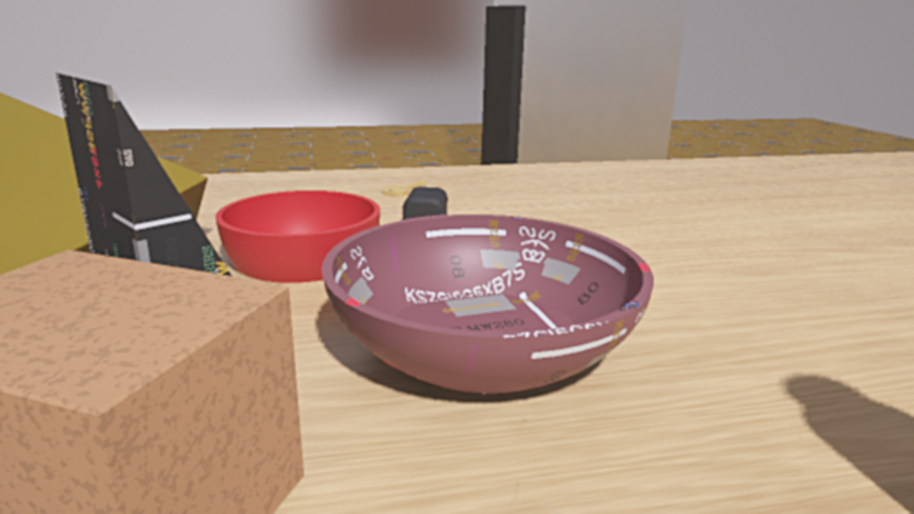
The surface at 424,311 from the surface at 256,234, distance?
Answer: 10.3 cm
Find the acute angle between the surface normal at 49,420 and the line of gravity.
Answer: 90 degrees
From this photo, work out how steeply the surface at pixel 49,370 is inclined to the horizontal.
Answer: 0 degrees
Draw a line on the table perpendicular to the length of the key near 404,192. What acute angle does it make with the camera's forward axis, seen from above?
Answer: 56 degrees
